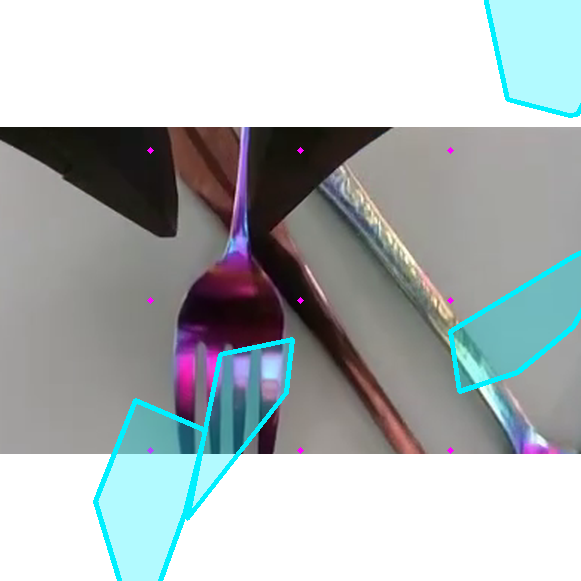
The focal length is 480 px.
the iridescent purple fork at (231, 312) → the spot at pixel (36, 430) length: 57 millimeters.
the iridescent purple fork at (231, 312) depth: 112 millimeters.
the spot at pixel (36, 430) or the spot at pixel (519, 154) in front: The spot at pixel (36, 430).
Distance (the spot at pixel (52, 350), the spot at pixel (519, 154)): 136 millimeters.
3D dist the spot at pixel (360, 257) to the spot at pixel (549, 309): 50 millimeters.
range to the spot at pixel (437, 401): 119 millimeters.
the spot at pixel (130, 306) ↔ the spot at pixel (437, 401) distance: 81 millimeters.
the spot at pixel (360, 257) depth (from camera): 128 millimeters.
